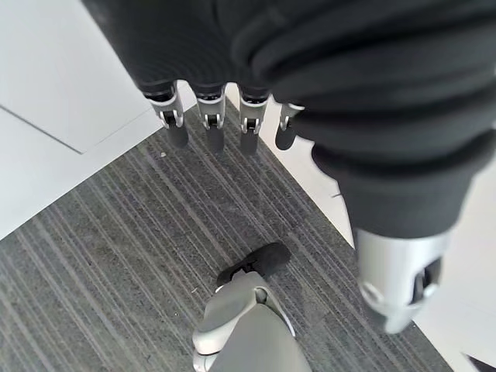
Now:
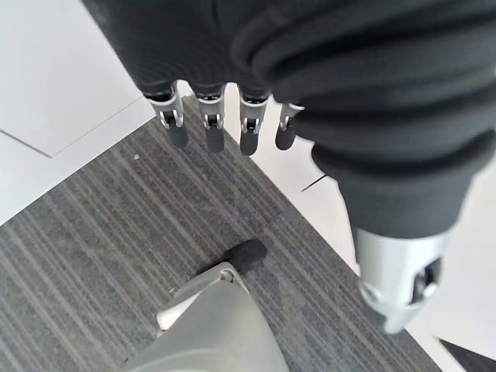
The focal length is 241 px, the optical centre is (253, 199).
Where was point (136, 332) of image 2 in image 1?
[158, 331]
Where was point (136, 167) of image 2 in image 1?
[162, 164]
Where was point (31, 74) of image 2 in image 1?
[68, 71]
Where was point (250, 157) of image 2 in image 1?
[277, 158]
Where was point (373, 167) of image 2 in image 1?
on the gripper
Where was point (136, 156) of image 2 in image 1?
[163, 154]
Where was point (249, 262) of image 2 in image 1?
[272, 266]
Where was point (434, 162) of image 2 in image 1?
on the gripper
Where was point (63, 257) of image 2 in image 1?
[89, 253]
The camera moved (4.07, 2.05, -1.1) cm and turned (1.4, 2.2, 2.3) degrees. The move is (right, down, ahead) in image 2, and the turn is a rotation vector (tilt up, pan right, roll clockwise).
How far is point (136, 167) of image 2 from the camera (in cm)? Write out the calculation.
Same point in image 1: (162, 164)
Lens distortion: small
With the camera's turn undone = (162, 164) rotated by (-1.4, -2.2, -2.3) degrees = (150, 173)
Disparity in x = 150 - 136 = 14 px
Pixels from centre = 150 - 253 = -103 px
Depth = (focal length * move right - pixels from centre * move ahead) / disparity = (241 * 4.07 - (-103) * (-1.1)) / 14 = (980.87 - 113.3) / 14 = 867.57 / 14 = 62.0 cm
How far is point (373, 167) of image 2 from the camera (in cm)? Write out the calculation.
Same point in image 1: it moves with the camera, so can't triangulate
Depth ≈ 6.8 cm
